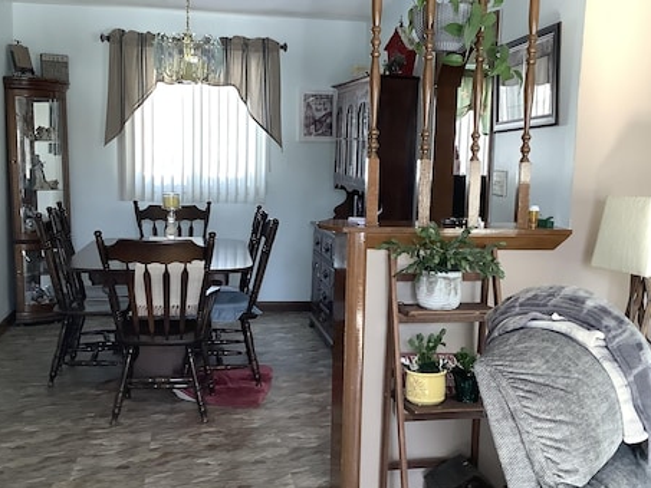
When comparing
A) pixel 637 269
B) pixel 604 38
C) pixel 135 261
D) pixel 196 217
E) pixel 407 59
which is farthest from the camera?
pixel 196 217

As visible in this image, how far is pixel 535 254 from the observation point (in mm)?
2836

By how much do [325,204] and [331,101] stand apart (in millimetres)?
857

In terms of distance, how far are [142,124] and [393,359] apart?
4107 mm

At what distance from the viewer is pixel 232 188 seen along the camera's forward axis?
6278 millimetres

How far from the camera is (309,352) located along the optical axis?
515 centimetres

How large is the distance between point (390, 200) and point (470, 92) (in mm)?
888

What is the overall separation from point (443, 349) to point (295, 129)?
389 centimetres

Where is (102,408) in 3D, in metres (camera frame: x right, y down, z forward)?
(-1.15, 0.85, 3.94)

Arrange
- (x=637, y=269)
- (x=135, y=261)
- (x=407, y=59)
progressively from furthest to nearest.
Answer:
(x=407, y=59) > (x=135, y=261) > (x=637, y=269)

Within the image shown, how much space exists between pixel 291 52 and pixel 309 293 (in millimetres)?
2002

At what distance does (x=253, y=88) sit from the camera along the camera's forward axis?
613 centimetres

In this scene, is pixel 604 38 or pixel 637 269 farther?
pixel 604 38

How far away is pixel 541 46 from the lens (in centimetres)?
326

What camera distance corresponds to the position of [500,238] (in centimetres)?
271

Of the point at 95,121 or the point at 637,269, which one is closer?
the point at 637,269

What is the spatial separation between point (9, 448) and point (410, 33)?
249 centimetres

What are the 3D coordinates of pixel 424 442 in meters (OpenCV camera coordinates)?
(0.37, 0.74, 2.81)

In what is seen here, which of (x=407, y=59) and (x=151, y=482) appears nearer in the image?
(x=151, y=482)

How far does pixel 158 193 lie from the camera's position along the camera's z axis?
245 inches

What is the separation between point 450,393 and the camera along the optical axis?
260cm

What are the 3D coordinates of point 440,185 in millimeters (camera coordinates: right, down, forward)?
(487, -246, 3240)

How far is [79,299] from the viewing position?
4.43 metres
